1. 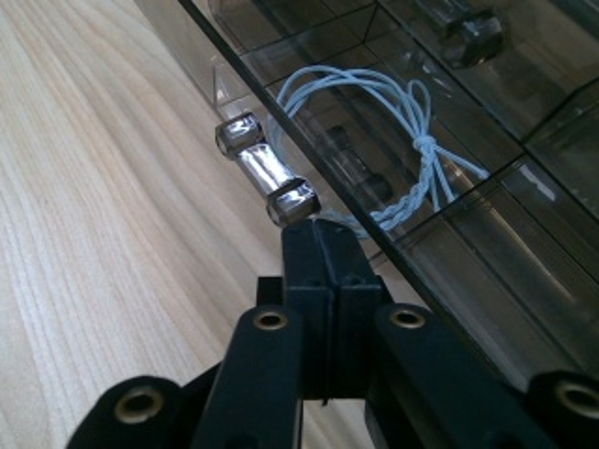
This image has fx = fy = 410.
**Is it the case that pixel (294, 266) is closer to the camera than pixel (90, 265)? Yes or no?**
Yes.

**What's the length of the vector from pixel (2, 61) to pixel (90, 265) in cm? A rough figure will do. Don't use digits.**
Eleven centimetres.

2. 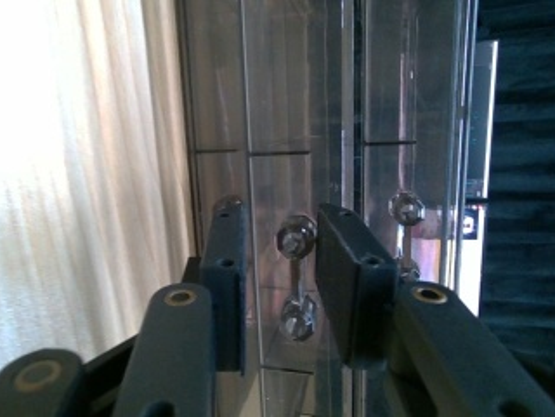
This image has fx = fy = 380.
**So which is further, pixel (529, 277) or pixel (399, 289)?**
Pixel (529, 277).

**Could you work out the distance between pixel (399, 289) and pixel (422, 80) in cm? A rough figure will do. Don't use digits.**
Seven centimetres.

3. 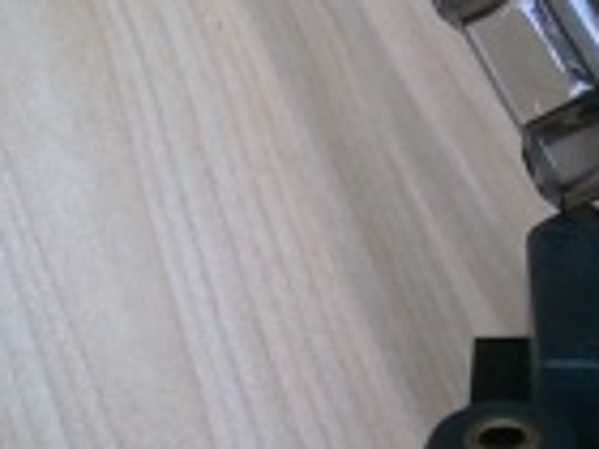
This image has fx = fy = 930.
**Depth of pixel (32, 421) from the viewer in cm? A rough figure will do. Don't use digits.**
Fifteen centimetres.

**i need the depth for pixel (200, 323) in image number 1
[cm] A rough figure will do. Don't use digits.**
Fourteen centimetres.

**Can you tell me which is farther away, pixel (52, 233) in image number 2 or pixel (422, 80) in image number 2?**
Pixel (422, 80) in image number 2.

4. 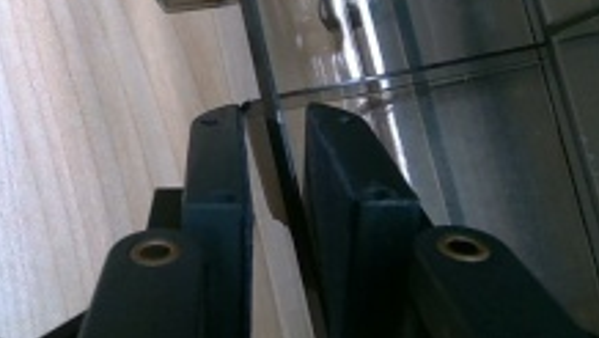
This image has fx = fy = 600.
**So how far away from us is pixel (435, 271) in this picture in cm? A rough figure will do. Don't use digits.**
Seven centimetres.

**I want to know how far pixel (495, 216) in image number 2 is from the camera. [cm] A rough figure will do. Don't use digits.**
One hundred sixty-three centimetres.

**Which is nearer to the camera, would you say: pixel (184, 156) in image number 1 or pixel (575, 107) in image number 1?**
Pixel (575, 107) in image number 1.

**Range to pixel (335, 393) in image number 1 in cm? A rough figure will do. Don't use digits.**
Eight centimetres.

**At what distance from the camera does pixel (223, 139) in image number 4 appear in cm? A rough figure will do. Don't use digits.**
Nine centimetres.

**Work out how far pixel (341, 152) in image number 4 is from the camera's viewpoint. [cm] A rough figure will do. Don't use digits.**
Nine centimetres.

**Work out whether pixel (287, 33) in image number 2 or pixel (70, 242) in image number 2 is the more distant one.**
Pixel (287, 33) in image number 2.

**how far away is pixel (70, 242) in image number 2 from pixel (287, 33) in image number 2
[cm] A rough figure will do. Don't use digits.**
Ten centimetres.

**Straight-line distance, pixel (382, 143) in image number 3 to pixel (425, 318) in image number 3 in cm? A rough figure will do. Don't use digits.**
Three centimetres.

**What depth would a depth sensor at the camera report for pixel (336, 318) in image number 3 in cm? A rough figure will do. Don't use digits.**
Fourteen centimetres.

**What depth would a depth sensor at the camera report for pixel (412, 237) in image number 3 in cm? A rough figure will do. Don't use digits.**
Fourteen centimetres.

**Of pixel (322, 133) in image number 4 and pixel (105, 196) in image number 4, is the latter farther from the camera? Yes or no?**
Yes.

